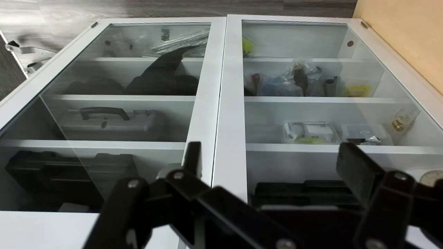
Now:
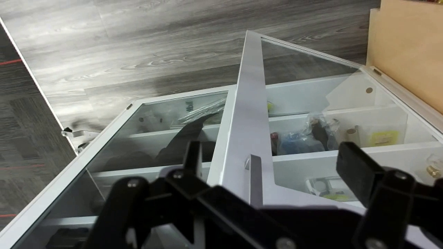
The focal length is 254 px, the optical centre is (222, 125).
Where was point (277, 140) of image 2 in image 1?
[258, 82]
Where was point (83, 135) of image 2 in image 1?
[34, 53]
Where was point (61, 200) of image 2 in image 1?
[19, 120]
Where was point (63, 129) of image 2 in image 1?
[7, 42]
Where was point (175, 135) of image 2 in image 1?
[151, 64]
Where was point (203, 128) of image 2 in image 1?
[182, 60]
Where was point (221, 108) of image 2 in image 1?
[201, 42]
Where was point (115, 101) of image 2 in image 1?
[74, 16]
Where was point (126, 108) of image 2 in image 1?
[91, 26]
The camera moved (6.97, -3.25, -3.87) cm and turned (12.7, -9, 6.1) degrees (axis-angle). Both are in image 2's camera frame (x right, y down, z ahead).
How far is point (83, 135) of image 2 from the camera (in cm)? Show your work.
Same point in image 1: (34, 53)
Lens distortion: small
Corrected for the turn = (34, 53) rotated by (-12.7, 9, -6.1) degrees = (91, 131)
Parallax in x = 91 - 83 = 8 px, too small to triangulate
Depth by eye ≈ 168.8 cm
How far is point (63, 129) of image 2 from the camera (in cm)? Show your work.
Same point in image 1: (7, 42)
Lens distortion: small
Corrected for the turn = (7, 42) rotated by (-12.7, 9, -6.1) degrees = (70, 124)
Parallax in x = 70 - 63 = 7 px, too small to triangulate
Depth by eye ≈ 169.7 cm
